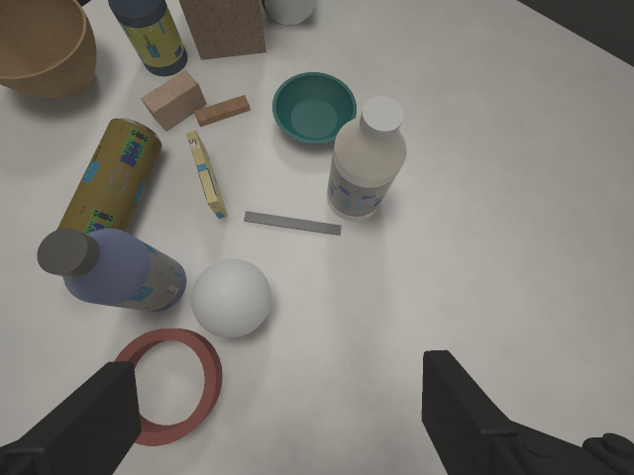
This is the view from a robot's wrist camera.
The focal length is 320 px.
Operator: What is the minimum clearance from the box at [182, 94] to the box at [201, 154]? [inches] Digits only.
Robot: 1.9
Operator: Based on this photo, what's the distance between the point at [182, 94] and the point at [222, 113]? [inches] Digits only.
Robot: 1.8
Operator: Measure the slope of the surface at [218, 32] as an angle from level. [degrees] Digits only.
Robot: 90
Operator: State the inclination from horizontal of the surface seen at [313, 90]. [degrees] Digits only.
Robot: 46
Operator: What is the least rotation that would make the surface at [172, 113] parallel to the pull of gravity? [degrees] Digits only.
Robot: 0
